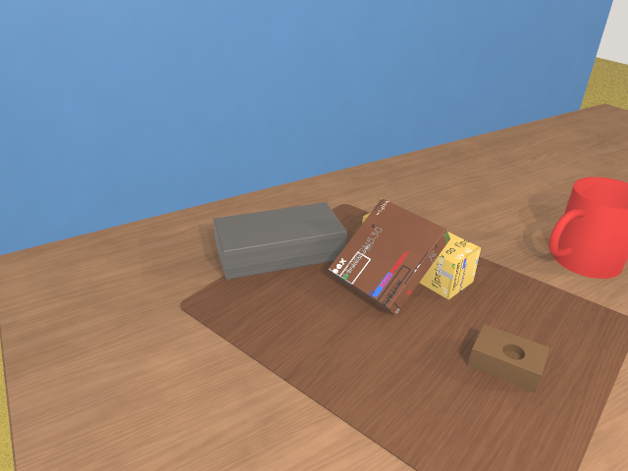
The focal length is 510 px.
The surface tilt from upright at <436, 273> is 0 degrees.
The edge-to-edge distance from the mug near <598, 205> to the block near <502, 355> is 15.8 centimetres.
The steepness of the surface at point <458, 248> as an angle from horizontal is 0 degrees.
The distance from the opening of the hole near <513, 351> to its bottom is 0.9 centimetres.
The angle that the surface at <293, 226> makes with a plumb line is 90 degrees.
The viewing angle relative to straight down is 57 degrees.
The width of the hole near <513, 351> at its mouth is 2.0 centimetres.
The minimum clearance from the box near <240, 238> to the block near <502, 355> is 19.1 centimetres.
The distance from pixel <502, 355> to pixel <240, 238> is 30.9 centimetres.
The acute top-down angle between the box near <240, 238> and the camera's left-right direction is 18 degrees.
